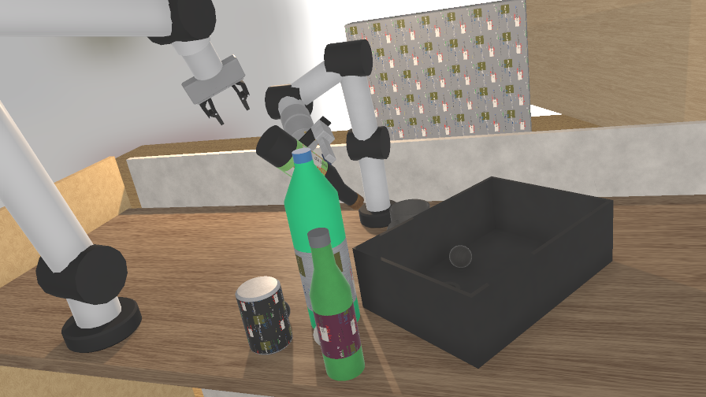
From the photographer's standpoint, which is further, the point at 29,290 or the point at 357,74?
the point at 29,290

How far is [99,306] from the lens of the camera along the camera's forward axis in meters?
0.999

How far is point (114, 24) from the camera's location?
3.213ft

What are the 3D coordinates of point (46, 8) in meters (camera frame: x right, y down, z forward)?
(-0.487, -0.303, 0.874)

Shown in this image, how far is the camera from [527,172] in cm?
135.7

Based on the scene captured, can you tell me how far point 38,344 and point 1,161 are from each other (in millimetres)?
399

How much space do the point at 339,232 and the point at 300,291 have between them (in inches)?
9.68

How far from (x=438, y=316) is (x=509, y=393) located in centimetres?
14.5

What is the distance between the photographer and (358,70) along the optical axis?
44.24 inches

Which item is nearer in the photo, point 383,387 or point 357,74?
point 383,387

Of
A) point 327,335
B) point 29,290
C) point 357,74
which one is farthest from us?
point 29,290

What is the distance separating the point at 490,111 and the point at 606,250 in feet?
6.217

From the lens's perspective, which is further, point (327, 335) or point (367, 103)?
point (367, 103)

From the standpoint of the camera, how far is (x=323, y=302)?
30.13 inches

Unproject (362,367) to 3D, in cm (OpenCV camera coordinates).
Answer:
(1.5, 25.4, 82.6)

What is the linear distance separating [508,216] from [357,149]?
0.358 m

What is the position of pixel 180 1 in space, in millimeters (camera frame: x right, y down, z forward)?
(-333, -380, 1059)

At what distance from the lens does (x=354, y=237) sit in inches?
49.68

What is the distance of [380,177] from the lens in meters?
1.263

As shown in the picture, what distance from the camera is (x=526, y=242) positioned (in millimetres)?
1106

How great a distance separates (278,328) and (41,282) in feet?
1.488

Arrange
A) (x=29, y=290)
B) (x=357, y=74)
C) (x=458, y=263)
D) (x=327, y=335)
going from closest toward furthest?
(x=327, y=335)
(x=458, y=263)
(x=357, y=74)
(x=29, y=290)

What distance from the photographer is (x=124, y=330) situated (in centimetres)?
101.1
